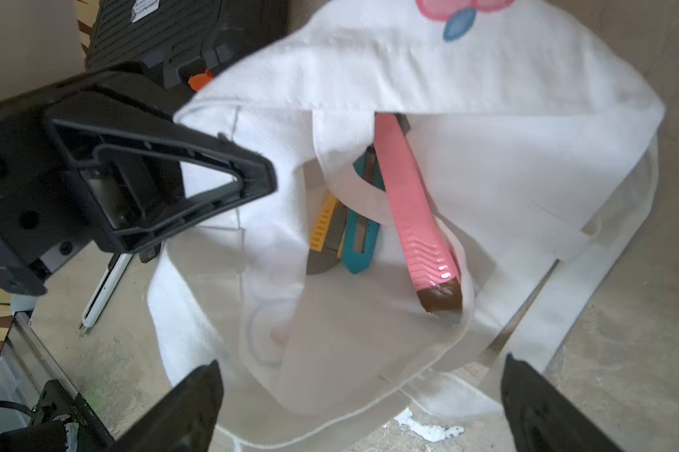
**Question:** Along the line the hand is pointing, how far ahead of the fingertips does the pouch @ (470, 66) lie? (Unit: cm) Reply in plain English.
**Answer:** In the gripper's forward direction, the gap from the tips to the pouch @ (470, 66) measures 5.3 cm.

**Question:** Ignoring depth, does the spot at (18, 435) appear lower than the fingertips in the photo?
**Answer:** Yes.

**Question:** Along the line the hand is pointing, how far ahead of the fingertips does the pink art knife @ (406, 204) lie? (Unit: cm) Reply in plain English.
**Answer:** In the gripper's forward direction, the gap from the tips to the pink art knife @ (406, 204) measures 15.4 cm.

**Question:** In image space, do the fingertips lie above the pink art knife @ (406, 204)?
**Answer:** No.

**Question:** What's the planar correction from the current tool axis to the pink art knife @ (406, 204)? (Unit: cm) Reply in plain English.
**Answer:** In gripper coordinates, pointing the fingers straight at the pink art knife @ (406, 204) calls for a shift of 3.5 cm right and 2.2 cm down.

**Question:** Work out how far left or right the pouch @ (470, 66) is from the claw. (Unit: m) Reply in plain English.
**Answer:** The side-to-side move that centers the gripper on the pouch @ (470, 66) is 0.037 m right.

